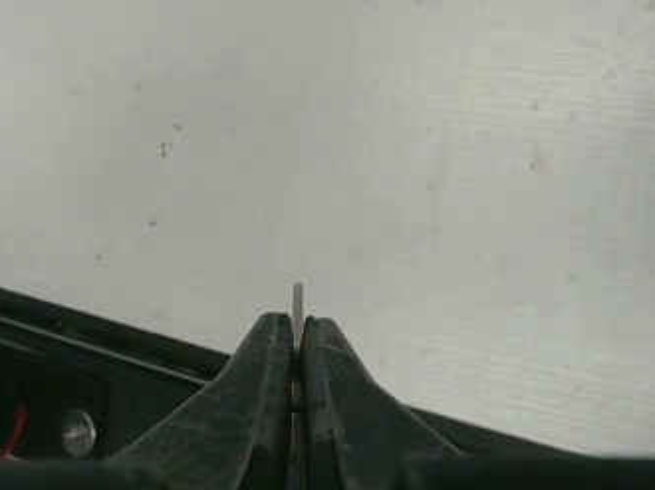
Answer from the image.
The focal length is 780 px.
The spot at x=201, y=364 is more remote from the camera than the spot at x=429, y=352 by seven centimetres.
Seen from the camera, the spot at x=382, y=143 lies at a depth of thirty-nine centimetres.
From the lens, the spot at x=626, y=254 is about thirty-three centimetres away.
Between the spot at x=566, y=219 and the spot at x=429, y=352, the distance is nine centimetres.
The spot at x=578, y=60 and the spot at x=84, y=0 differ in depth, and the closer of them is the spot at x=578, y=60.
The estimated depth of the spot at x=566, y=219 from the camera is thirty-four centimetres.
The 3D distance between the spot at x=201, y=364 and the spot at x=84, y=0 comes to twenty-four centimetres.
